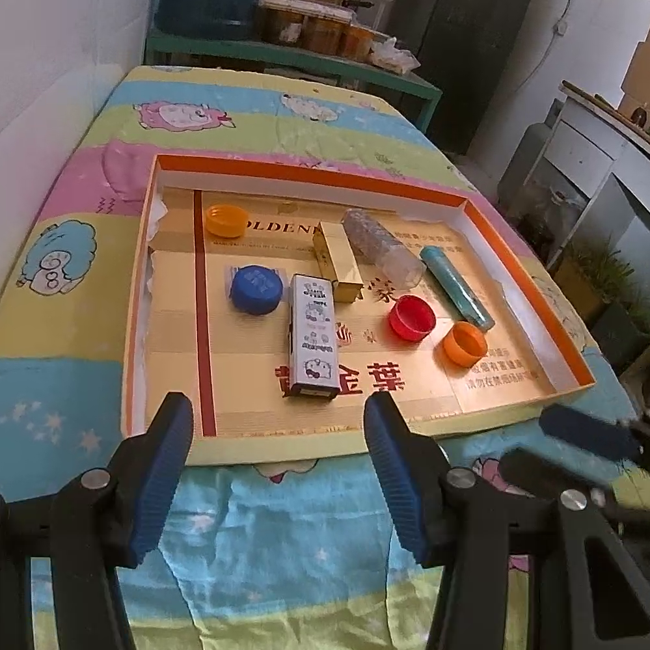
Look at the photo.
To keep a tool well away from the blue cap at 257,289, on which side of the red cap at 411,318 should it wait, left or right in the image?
Right
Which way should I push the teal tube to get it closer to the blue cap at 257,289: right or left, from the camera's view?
Left
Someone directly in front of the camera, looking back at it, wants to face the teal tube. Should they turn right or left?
Left
